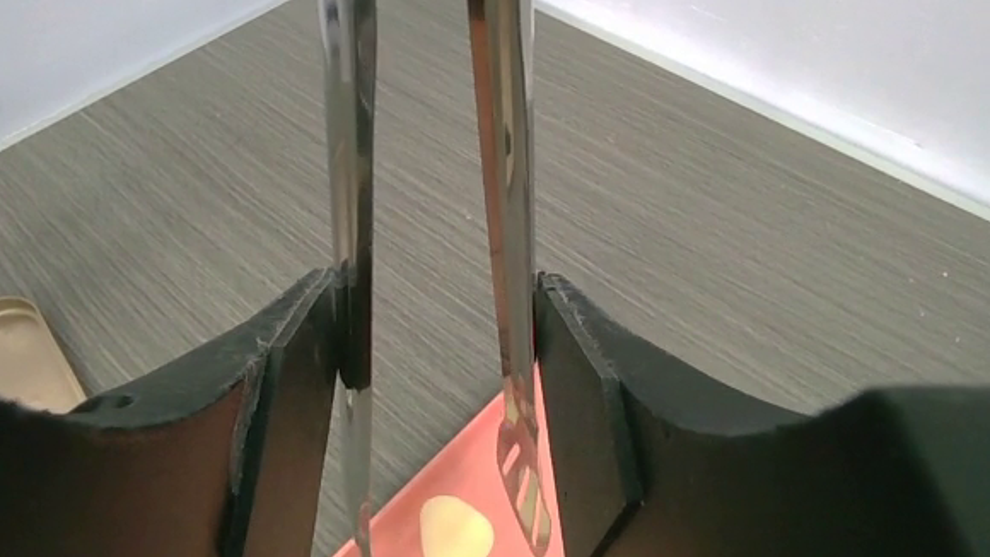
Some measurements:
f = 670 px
> is the tray at (0, 347) on the gripper's right side
Yes or no?
No.
> Estimate depth: the tray at (0, 347).
It's about 14.0 inches away.
